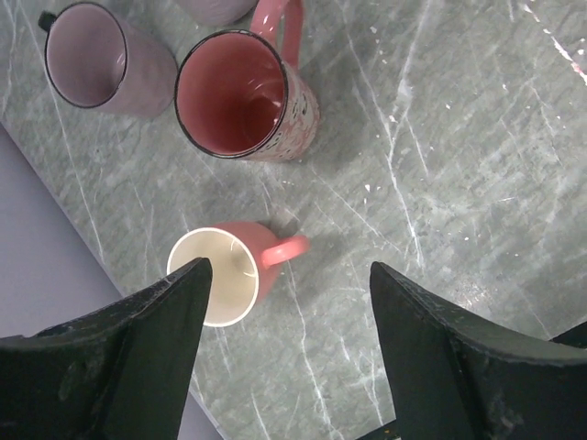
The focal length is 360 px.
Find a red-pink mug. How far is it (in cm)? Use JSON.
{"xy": [245, 105], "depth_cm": 35.6}
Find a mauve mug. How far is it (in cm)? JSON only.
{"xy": [108, 68], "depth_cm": 38.0}
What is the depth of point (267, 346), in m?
0.399
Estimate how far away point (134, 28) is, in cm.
32.5
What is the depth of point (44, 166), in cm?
44.8
